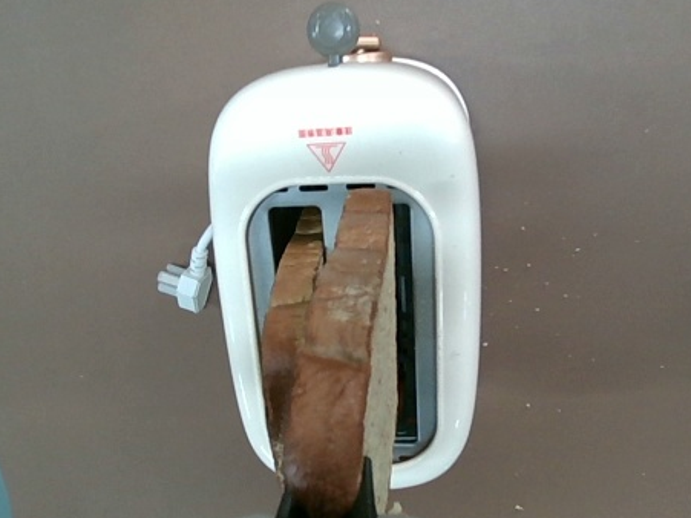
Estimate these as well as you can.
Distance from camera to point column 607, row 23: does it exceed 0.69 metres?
no
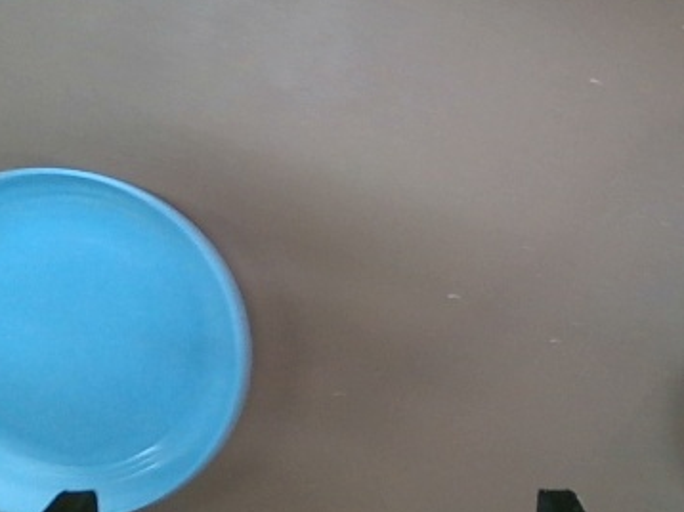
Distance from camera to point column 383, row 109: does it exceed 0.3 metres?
yes
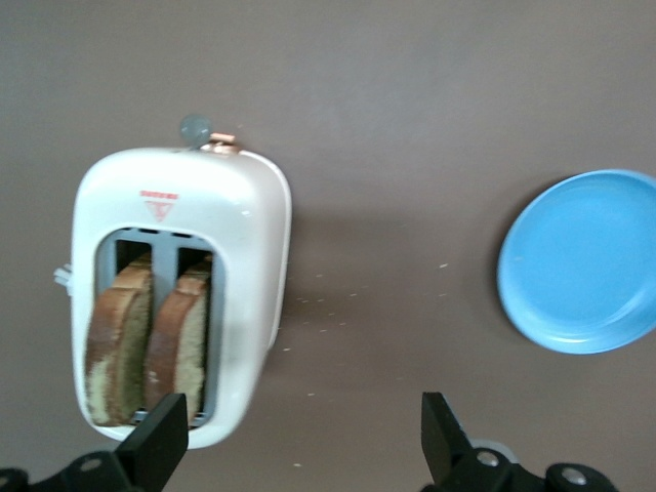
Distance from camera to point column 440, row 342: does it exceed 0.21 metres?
yes
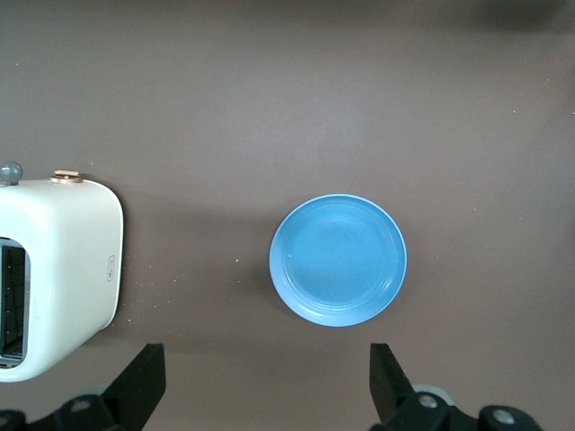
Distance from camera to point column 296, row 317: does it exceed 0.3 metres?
yes
